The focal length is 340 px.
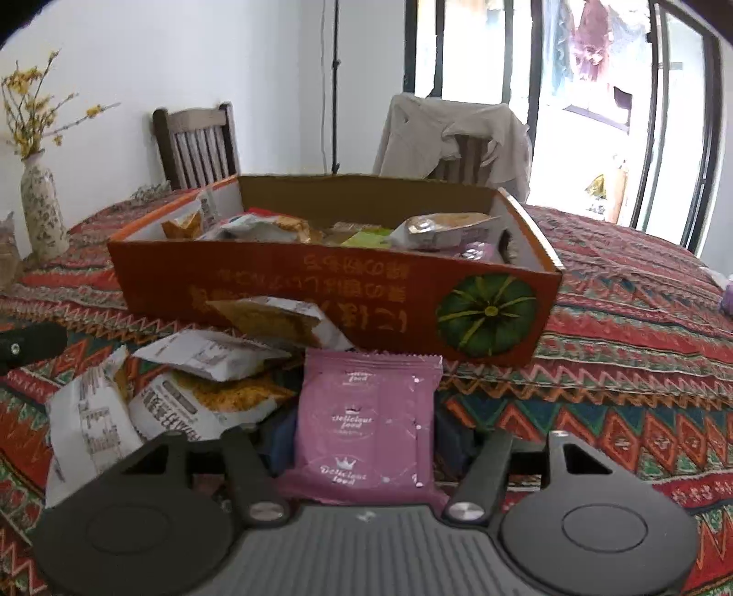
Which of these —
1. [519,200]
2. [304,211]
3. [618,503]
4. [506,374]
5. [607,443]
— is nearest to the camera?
[618,503]

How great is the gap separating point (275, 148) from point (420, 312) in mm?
1610

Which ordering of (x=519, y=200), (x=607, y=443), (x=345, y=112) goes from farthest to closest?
(x=345, y=112), (x=519, y=200), (x=607, y=443)

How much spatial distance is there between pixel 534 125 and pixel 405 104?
1.116 metres

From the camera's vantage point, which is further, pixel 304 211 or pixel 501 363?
pixel 304 211

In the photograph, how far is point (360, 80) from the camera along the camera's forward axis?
1459mm

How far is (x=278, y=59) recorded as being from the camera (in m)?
1.215

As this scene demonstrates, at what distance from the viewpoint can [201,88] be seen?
0.808 meters

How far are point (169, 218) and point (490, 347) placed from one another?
0.989 feet

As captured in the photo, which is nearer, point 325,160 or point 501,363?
point 501,363

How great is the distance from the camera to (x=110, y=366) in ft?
0.438

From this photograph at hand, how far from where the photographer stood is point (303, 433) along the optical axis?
0.393 ft

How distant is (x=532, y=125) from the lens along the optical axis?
1548 millimetres

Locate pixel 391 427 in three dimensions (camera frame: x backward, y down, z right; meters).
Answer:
(-0.122, 0.036, 0.009)

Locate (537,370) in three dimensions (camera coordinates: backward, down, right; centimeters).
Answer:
(-20.3, 2.5, 11.2)

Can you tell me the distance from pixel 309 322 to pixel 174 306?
133mm

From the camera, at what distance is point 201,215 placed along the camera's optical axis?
288 mm

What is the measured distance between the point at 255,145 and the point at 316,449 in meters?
1.508

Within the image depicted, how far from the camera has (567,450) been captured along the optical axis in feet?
0.253

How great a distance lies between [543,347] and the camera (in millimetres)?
222

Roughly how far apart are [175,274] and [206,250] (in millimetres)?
40

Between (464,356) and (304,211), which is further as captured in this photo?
(304,211)

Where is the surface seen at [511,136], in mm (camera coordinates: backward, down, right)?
(-907, -635, 469)
